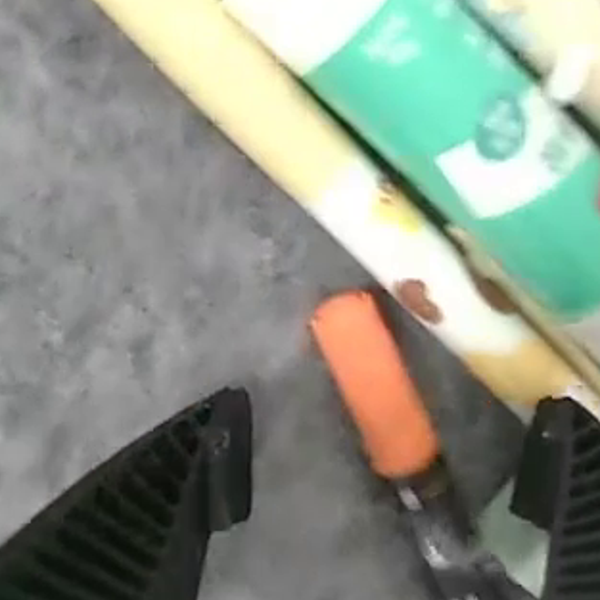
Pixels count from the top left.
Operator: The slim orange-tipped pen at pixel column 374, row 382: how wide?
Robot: 10 millimeters.
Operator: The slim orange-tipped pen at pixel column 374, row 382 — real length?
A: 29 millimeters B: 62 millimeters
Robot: A
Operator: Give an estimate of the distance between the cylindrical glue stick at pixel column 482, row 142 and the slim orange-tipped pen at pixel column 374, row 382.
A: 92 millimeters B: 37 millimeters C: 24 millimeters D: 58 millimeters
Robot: B
